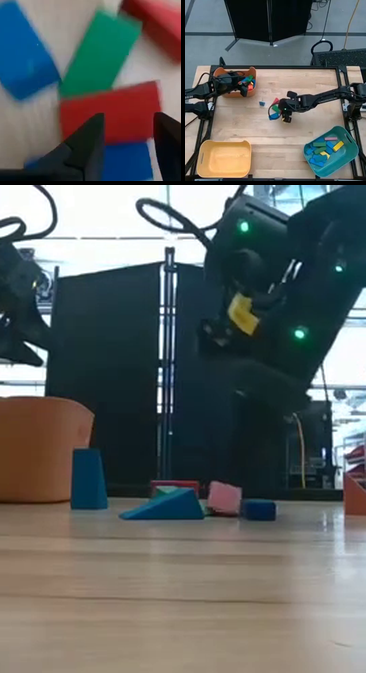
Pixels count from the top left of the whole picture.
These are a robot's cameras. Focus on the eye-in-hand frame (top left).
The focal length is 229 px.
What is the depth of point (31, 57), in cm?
12.4
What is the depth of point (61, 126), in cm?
13.7
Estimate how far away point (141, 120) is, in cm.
12.5
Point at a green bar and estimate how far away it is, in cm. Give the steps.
Location: (99, 53)
Edge pixels: (77, 48), (121, 70)
Apparent size = √((121 - 77)² + (70 - 48)²) = 49 px
Actual size ≈ 3.0 cm
Depth = focal length × actual size / apparent size = 229 × 3.0 / 49 = 14.0 cm
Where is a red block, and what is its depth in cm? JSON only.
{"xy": [109, 110], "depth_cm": 12.7}
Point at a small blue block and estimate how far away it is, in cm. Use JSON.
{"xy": [124, 162], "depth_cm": 12.7}
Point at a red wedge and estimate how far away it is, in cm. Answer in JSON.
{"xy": [171, 23], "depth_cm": 13.4}
